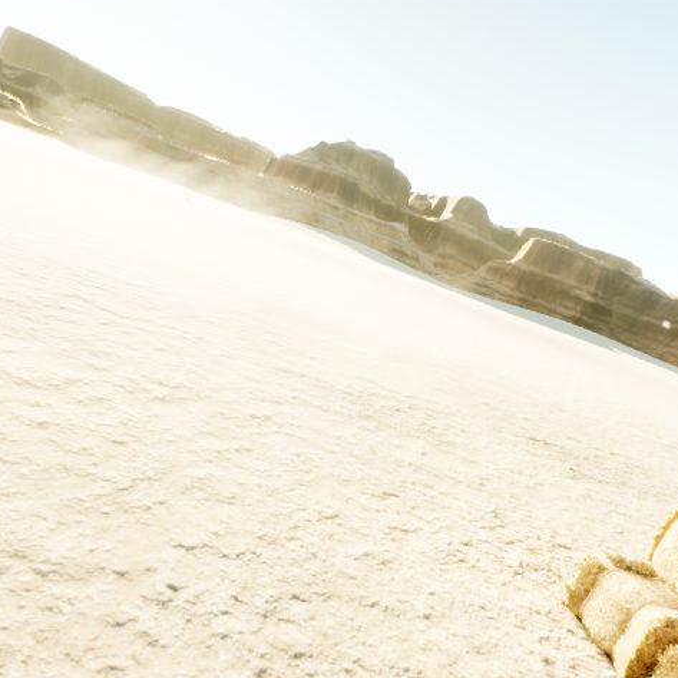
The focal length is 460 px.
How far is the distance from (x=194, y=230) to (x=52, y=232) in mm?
10074

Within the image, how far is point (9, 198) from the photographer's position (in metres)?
9.45

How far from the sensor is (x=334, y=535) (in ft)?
9.25

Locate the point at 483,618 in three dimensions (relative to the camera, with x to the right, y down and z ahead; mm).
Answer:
(790, 1543, 2651)

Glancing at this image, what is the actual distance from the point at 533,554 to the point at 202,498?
98.3 inches

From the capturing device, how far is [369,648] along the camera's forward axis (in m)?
2.14

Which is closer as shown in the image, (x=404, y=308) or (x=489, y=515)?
(x=489, y=515)

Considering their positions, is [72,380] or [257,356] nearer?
[72,380]

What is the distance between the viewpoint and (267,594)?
7.19ft

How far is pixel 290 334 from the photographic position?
7184 millimetres

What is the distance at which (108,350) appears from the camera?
4.06m

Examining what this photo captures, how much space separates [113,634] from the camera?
172 centimetres

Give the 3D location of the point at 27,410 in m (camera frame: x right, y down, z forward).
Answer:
(-1.96, 0.45, 2.77)

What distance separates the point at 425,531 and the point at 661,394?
24.8 m

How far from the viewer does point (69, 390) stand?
3.18 m

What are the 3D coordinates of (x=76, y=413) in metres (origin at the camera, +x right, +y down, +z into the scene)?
(-1.75, 0.49, 2.95)

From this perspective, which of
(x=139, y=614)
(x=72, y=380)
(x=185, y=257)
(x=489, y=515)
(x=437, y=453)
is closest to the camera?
(x=139, y=614)

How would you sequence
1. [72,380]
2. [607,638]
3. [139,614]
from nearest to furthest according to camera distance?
1. [139,614]
2. [607,638]
3. [72,380]

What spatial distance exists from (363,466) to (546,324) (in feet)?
263

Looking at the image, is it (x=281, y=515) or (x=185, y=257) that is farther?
(x=185, y=257)

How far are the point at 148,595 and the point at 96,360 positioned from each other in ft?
7.94

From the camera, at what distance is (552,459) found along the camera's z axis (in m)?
6.07

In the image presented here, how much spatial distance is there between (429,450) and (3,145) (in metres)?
30.4
